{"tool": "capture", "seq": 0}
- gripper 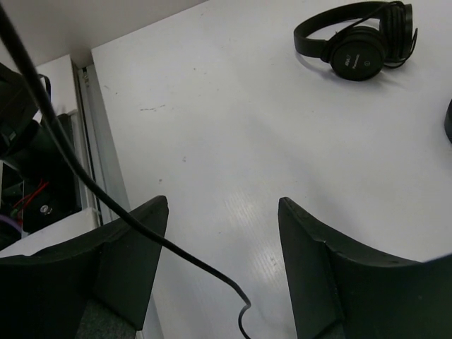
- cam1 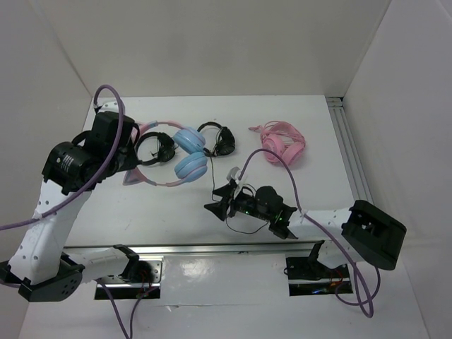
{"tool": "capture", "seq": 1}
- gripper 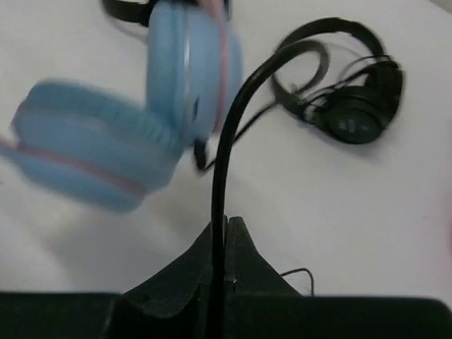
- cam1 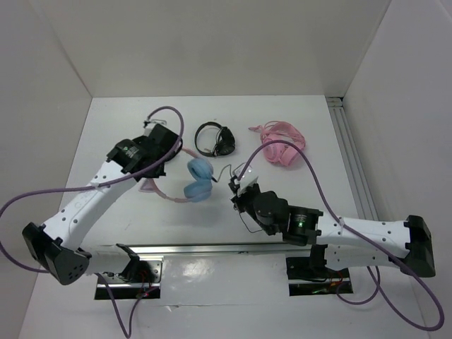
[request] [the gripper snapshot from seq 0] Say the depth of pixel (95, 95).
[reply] 0.499 m
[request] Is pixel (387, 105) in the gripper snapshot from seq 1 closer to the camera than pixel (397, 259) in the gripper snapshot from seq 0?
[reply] no
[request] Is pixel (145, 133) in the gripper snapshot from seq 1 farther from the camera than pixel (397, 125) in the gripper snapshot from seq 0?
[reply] no
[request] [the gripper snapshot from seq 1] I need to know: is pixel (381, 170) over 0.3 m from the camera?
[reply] yes
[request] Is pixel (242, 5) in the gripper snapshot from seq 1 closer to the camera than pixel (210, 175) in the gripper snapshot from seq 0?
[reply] no
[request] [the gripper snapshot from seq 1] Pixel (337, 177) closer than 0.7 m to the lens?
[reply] yes
